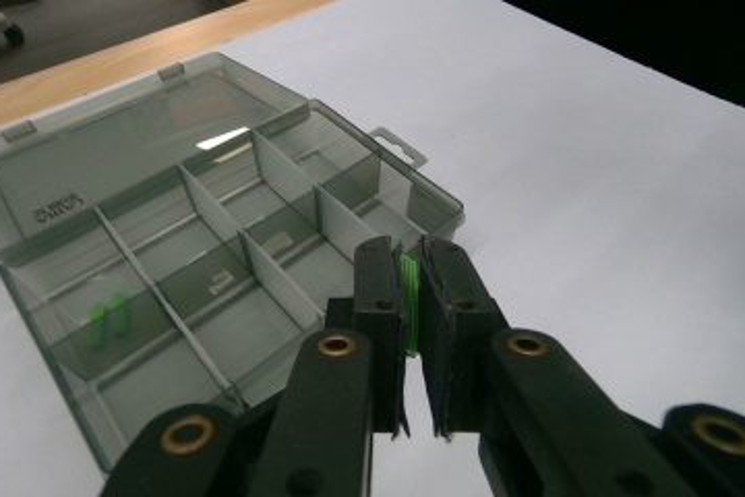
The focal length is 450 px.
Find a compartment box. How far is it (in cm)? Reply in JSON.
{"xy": [179, 203], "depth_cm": 26.9}
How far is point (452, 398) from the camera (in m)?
0.069
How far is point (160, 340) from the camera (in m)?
0.226
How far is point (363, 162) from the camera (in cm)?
25.8
